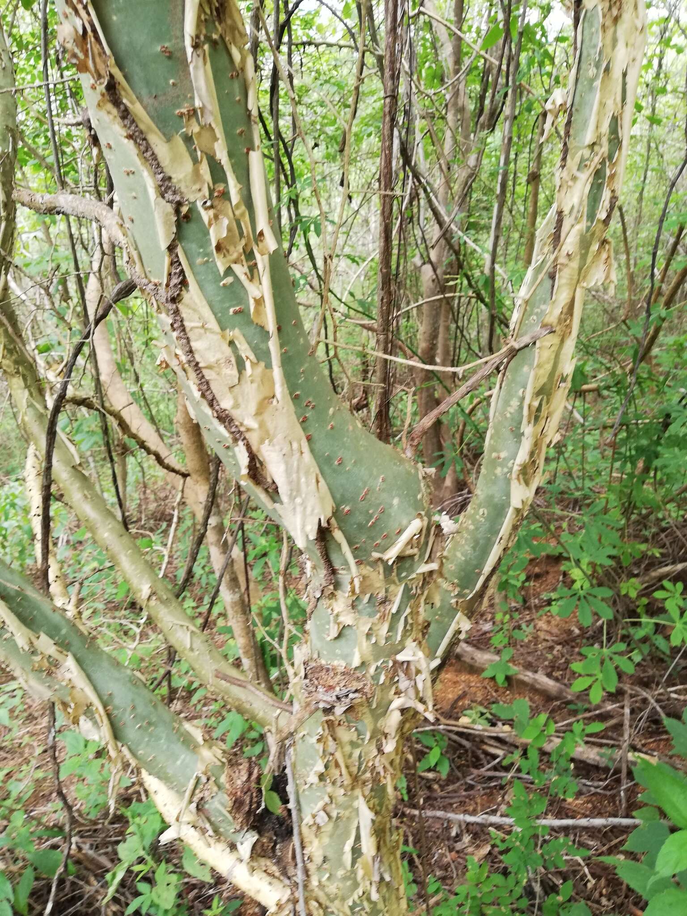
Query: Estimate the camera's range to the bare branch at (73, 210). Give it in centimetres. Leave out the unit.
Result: 86.0
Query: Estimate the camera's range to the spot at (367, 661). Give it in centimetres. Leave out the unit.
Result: 83.0
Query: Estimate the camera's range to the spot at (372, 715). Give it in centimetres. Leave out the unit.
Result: 85.0
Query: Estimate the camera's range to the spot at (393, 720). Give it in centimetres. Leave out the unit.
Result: 86.6
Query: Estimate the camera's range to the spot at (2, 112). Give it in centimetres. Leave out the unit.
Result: 109.6
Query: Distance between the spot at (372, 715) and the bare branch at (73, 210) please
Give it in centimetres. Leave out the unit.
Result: 81.3
